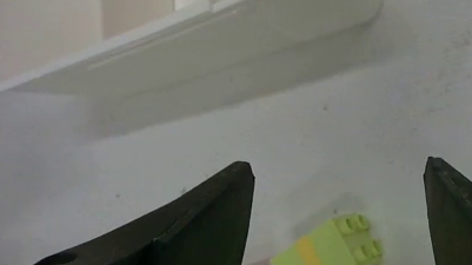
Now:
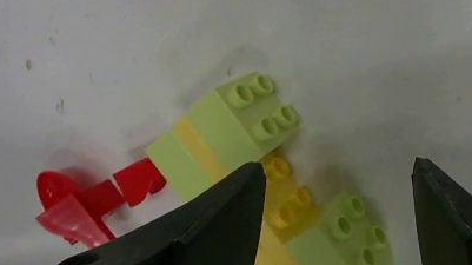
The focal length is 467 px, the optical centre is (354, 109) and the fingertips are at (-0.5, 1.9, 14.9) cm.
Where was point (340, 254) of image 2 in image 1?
out of view
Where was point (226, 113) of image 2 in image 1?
[337, 236]
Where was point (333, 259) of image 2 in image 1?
out of view
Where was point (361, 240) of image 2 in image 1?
out of view
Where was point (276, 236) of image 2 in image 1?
out of view
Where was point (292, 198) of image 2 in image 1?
out of view
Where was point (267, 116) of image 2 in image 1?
[364, 243]
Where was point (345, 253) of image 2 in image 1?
out of view
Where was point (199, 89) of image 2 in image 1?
[310, 221]
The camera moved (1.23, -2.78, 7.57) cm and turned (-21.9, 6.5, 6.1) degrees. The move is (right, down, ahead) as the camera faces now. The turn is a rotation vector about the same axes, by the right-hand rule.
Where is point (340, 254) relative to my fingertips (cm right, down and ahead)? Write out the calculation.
In image 1: out of view, so can't triangulate
Depth ≈ 17.5 cm
Right of the camera = (x - centre x) * depth / focal length = (340 - 354) * 17.5 / 467 = -0.5 cm
Down from the camera = (y - centre y) * depth / focal length = (254 - 109) * 17.5 / 467 = 5.4 cm
From the fingertips = (right, down, depth) - fingertips = (-0.5, 5.4, 17.5) - (-0.5, 1.9, 14.9) = (0.0, 3.5, 2.6) cm
If I closed now, would that point be between the fingertips? no
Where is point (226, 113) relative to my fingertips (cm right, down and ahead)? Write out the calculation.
In image 1: (337, 236)
Lens distortion: small
Without the rotation = (337, 236) rotated by (21.9, -6.5, -6.1) degrees = (288, 59)
Disparity in x = 288 - 226 = 62 px
Pixels from centre = 288 - 354 = -66 px
Depth = (focal length * move right - pixels from centre * move ahead) / disparity = (467 * 1.23 - (-66) * 7.57) / 62 = (574.41 - (-499.62)) / 62 = 1074.03 / 62 = 17.3 cm
Right of the camera = (x - centre x) * depth / focal length = (226 - 354) * 17.3 / 467 = -4.7 cm
Down from the camera = (y - centre y) * depth / focal length = (113 - 109) * 17.3 / 467 = 0.1 cm
From the fingertips = (right, down, depth) - fingertips = (-4.7, 0.1, 17.3) - (-0.5, 1.9, 14.9) = (-4.2, -1.8, 2.4) cm
If I closed now, would that point be between the fingertips? no
